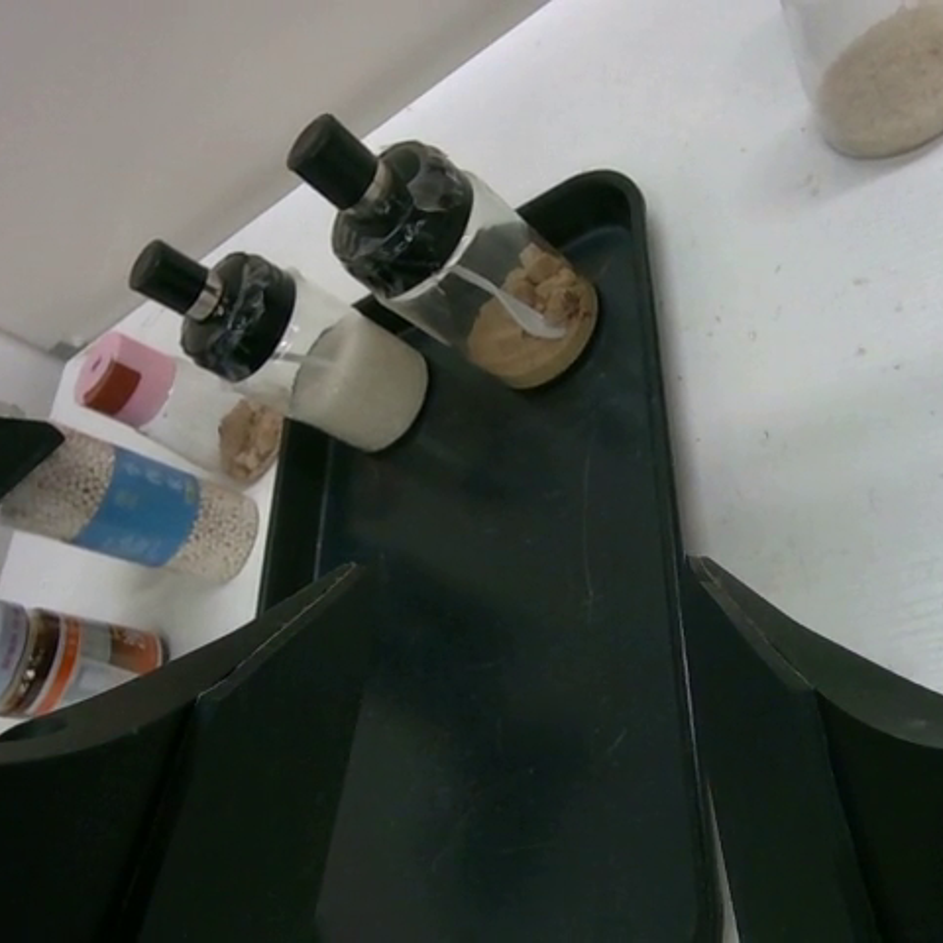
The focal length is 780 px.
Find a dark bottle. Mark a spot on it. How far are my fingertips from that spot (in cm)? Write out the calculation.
Where the fingertips would meet: at (525, 578), depth ~ 14.9 cm
Dark bottle: at (441, 250), depth ~ 29.0 cm
Forward = object depth - fingertip depth = 29.0 - 14.9 = 14.1 cm
Right of the fingertips ~ -3.6 cm
Down from the fingertips ~ -10.5 cm
Total distance = sqrt(forward**2 + right**2 + down**2) = sqrt(14.1**2 + (-3.6)**2 + (-10.5)**2) = 17.9 cm
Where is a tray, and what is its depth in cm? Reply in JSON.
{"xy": [523, 790], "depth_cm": 29.4}
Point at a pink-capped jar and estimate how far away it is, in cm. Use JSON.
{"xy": [152, 391], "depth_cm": 42.8}
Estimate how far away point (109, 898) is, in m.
0.06
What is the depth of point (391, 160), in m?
0.29
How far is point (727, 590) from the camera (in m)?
0.12
